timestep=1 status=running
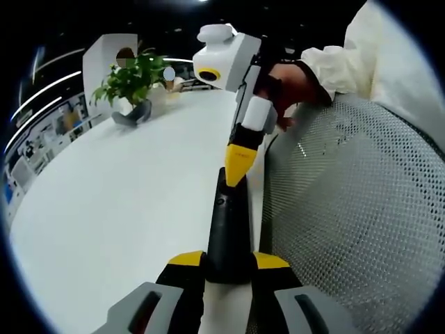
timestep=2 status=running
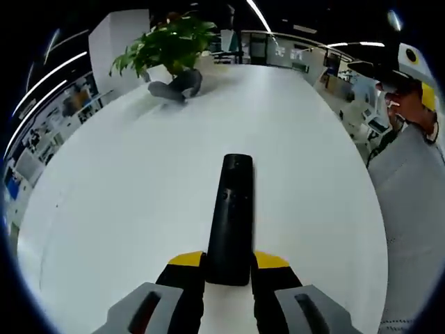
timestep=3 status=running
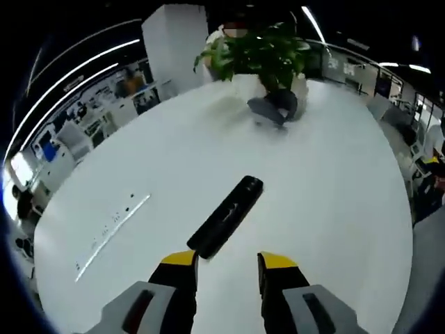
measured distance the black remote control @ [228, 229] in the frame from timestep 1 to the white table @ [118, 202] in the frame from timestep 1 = 0.165m
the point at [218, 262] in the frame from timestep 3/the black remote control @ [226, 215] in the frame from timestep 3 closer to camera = the point at [218, 262] in the frame from timestep 3
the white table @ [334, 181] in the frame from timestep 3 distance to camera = 0.231m
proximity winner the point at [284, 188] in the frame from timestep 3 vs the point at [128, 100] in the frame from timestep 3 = the point at [284, 188] in the frame from timestep 3
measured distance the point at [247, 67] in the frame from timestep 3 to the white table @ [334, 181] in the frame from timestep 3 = 0.367m
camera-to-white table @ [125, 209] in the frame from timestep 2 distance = 0.149m
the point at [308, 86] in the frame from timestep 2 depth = 0.531m
